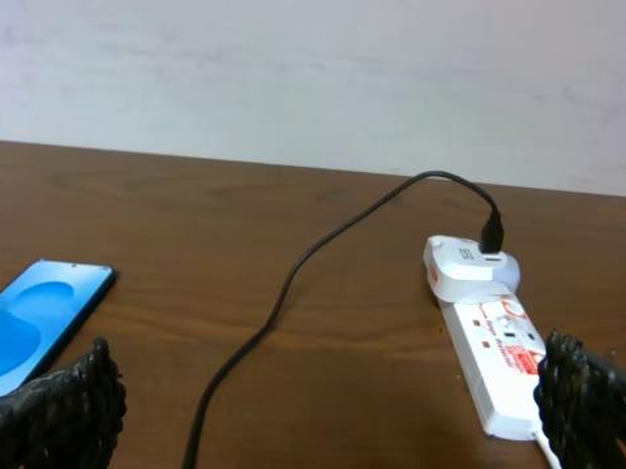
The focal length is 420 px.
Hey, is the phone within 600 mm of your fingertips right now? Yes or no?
yes

